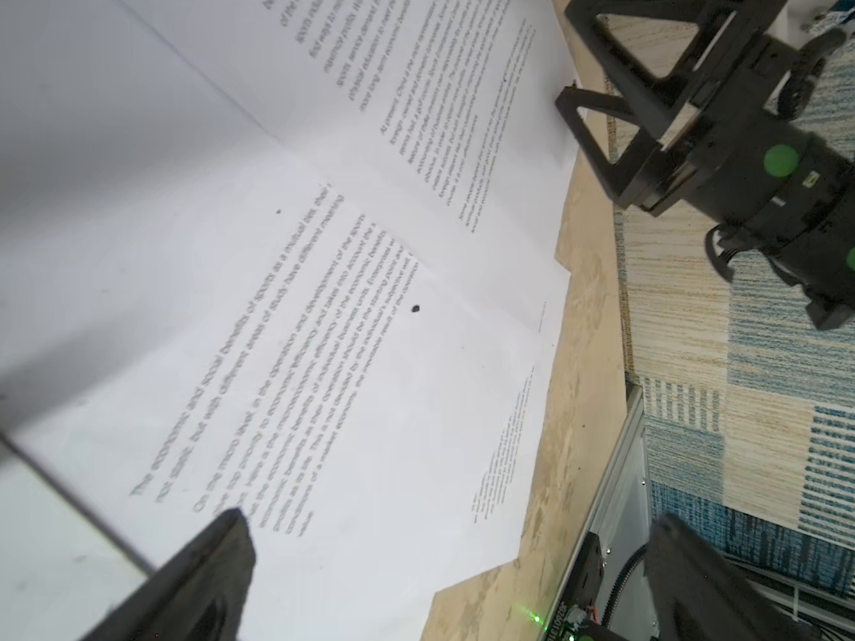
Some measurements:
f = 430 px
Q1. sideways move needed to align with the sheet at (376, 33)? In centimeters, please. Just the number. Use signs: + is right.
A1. -3.2

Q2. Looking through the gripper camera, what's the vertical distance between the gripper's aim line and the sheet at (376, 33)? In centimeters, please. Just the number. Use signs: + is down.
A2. -9.8

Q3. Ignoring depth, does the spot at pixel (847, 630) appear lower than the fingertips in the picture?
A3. yes

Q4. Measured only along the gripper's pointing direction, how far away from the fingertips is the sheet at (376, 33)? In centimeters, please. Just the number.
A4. 13.4

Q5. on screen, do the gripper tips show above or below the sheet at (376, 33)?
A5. below

